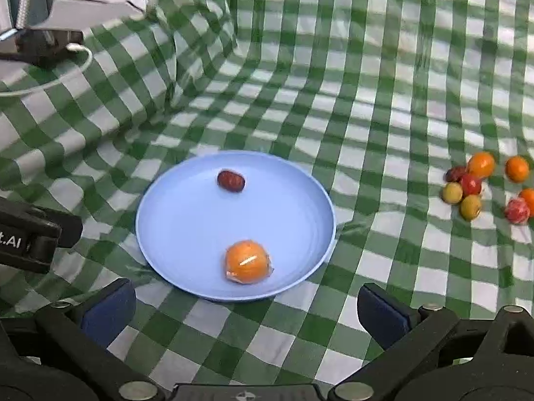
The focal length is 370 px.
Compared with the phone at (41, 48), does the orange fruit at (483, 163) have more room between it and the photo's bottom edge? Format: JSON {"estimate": "no"}
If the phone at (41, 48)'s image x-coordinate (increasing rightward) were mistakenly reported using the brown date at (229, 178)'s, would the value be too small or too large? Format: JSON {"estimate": "too large"}
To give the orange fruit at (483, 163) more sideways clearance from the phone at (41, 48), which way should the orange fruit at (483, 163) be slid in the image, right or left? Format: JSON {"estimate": "right"}
